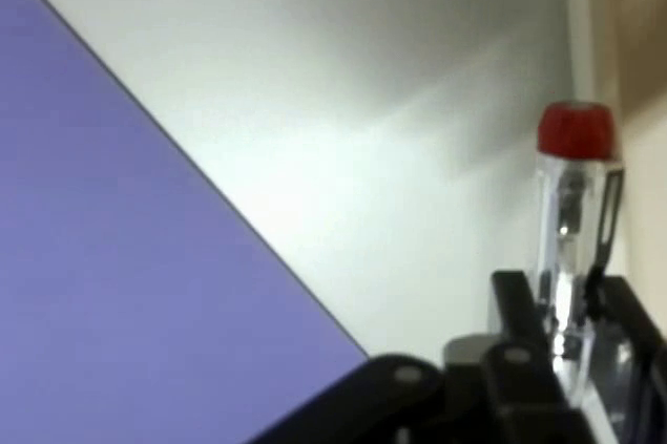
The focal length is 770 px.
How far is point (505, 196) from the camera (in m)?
0.229
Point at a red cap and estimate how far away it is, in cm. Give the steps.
Location: (577, 133)
Opposite edges: (538, 131), (616, 131)
Size in pixels = 616 - 538 = 78 px
Real size ~ 1.6 cm
Distance from the camera = focal length * real size / size in pixels = 770 * 1.6 / 78 = 15.8 cm
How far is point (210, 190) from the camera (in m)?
0.219
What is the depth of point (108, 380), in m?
0.246
